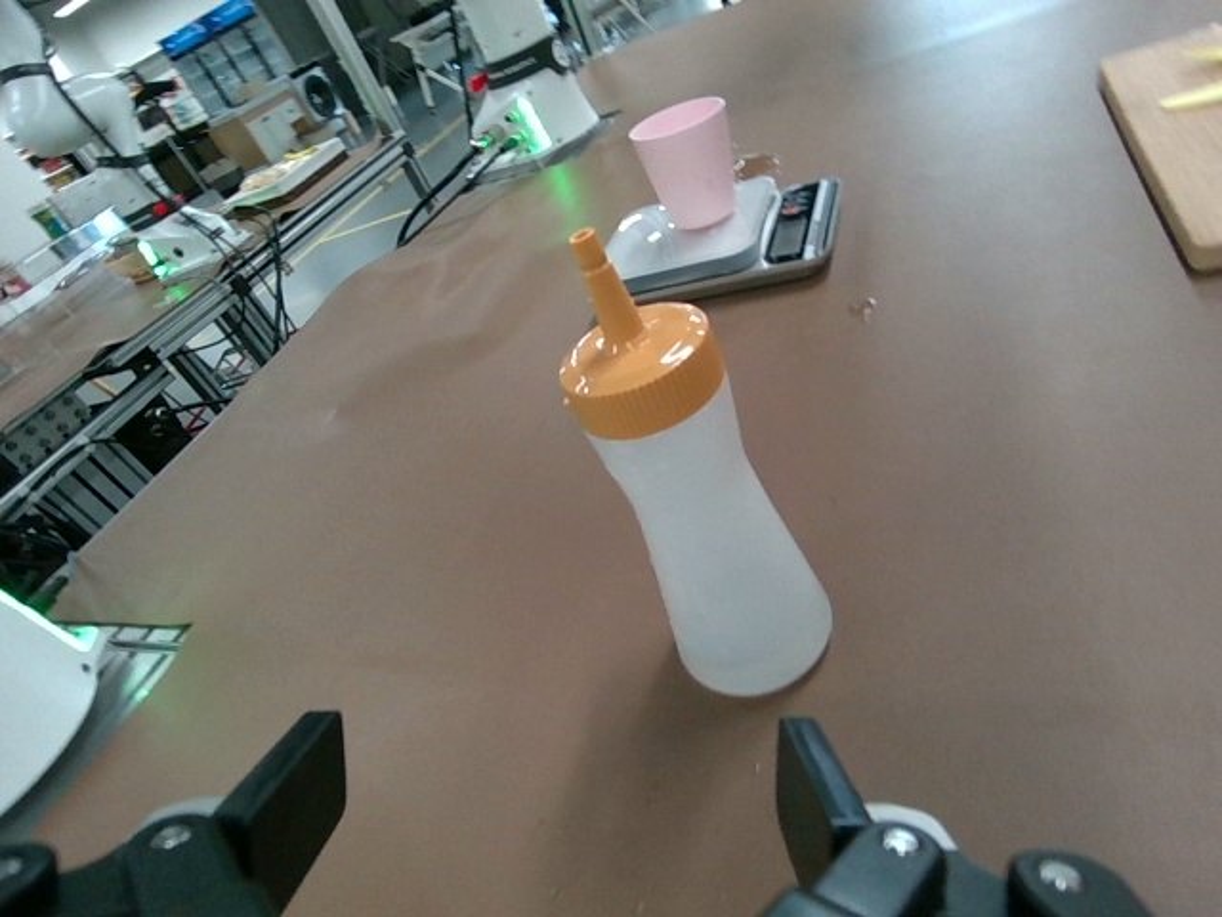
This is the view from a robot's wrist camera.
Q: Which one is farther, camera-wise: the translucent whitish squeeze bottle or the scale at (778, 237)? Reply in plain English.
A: Between the translucent whitish squeeze bottle and the scale at (778, 237), the greater distance from the camera belongs to the scale.
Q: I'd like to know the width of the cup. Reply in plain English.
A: The width across the cup works out to 6.8 centimetres.
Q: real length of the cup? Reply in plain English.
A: The longest measurement of the cup is around 10.2 centimetres.
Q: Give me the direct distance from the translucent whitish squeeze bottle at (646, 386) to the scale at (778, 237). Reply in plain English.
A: A straight line from the translucent whitish squeeze bottle at (646, 386) to the scale at (778, 237) would be 40.5 centimetres long.
